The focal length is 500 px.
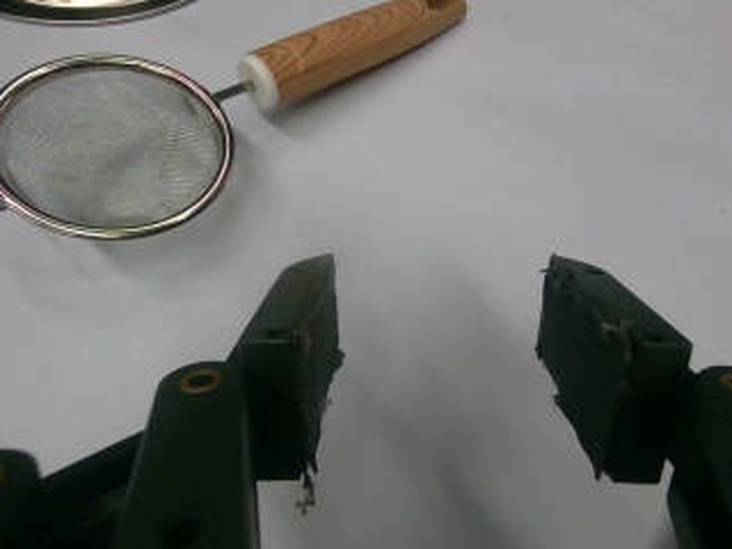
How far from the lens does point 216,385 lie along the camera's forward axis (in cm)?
7.0

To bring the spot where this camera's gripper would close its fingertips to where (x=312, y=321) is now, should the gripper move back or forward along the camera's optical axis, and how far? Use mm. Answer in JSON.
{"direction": "back", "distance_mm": 29}

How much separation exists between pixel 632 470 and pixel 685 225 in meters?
0.152

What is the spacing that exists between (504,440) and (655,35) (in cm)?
22.9

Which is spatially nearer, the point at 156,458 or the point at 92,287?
the point at 156,458

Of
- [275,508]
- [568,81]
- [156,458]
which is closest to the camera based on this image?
[156,458]

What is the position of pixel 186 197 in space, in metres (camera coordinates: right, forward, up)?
(-0.063, 0.179, 0.027)

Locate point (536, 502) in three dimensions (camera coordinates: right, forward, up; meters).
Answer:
(0.048, 0.138, -0.064)

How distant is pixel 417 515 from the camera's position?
0.135 meters

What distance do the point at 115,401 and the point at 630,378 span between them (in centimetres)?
13.5

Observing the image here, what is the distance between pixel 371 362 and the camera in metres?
0.155

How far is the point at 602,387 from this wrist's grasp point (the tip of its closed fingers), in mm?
44

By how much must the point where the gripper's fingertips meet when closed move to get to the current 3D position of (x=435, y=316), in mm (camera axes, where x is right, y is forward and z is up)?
(9, 52, -8)

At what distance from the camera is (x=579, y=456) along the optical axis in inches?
5.69

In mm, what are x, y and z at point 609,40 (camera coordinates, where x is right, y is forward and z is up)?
(123, 244, 119)

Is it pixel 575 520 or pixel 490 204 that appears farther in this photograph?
pixel 490 204

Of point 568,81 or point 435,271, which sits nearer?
point 435,271

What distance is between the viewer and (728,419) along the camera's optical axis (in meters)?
0.059

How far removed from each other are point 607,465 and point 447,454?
0.238 feet

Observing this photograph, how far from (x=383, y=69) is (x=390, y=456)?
0.537 ft

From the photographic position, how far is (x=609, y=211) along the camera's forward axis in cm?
19.0

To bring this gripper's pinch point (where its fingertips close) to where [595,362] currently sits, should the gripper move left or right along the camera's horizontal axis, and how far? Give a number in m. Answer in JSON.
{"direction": "right", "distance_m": 0.022}

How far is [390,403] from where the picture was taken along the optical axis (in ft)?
0.489

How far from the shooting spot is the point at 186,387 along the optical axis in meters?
0.070

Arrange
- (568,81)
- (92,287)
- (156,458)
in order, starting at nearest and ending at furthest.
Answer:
(156,458), (92,287), (568,81)

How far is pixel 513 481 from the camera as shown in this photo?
14.0cm
